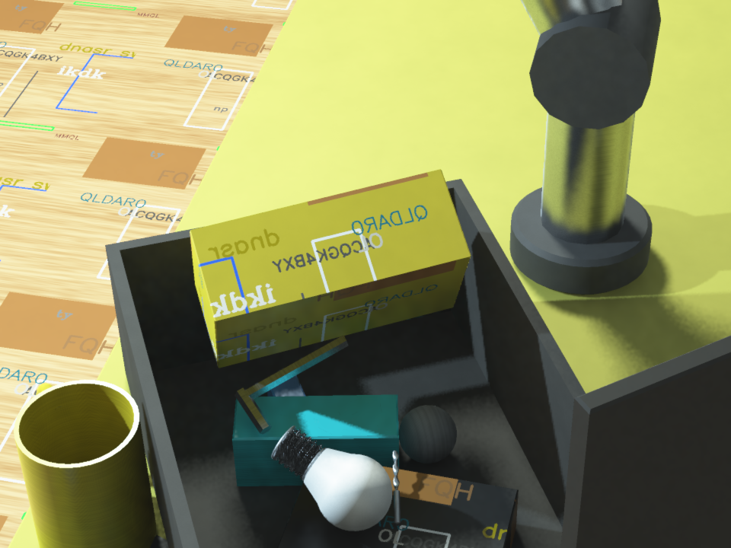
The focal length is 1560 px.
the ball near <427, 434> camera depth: 41.1 in.
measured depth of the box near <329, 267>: 38.5 in.
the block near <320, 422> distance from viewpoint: 40.8 in.
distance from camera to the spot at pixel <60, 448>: 40.2 in.
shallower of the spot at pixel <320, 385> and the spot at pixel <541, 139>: The spot at pixel <320, 385>.
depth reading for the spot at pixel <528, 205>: 49.0 in.
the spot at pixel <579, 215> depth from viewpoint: 46.8 in.
